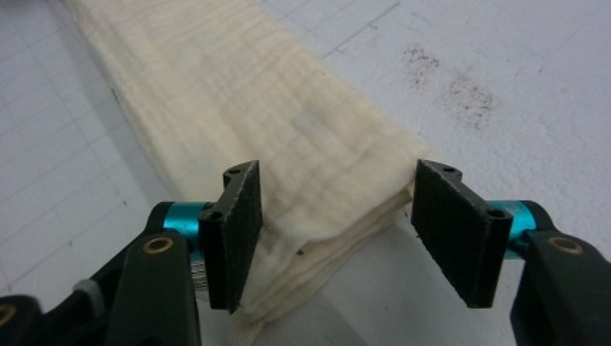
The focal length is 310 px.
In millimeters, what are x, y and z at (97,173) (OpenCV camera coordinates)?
(-90, 0, 134)

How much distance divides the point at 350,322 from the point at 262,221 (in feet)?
0.137

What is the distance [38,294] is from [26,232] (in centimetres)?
2.8

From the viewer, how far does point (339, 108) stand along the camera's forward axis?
0.110 metres

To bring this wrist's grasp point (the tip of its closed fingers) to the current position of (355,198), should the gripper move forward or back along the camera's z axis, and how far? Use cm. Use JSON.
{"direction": "back", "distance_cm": 2.1}

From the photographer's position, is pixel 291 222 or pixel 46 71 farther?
pixel 46 71

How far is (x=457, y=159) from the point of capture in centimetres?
12.0

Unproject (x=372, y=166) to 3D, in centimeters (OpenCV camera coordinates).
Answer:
(2.1, -0.2, 9.6)

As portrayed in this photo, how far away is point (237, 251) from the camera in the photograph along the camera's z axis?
6.9 cm

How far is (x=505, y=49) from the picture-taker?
143mm

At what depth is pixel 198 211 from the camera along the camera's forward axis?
72 mm

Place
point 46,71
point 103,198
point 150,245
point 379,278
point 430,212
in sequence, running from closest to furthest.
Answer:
point 150,245 < point 430,212 < point 379,278 < point 103,198 < point 46,71

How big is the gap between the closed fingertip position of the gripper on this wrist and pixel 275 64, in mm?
58

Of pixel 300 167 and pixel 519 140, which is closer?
pixel 300 167

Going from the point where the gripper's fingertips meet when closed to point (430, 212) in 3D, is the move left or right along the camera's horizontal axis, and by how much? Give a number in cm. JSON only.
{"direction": "right", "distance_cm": 2.4}

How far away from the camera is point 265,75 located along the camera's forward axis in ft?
0.417

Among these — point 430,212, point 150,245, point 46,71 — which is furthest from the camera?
point 46,71

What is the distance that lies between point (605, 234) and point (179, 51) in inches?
7.16

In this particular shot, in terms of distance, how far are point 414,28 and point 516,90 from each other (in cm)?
5.7

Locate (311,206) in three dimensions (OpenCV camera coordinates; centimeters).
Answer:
(0.2, 1.0, 9.3)

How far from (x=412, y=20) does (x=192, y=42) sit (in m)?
0.111

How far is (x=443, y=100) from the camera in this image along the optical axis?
13.4 cm

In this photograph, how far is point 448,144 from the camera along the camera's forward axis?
0.123 meters

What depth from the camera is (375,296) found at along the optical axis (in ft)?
0.328

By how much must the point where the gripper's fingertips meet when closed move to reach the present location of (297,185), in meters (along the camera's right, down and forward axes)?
(-0.011, -0.003, -0.015)

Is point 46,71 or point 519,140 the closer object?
point 519,140

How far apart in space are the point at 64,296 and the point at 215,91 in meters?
0.093
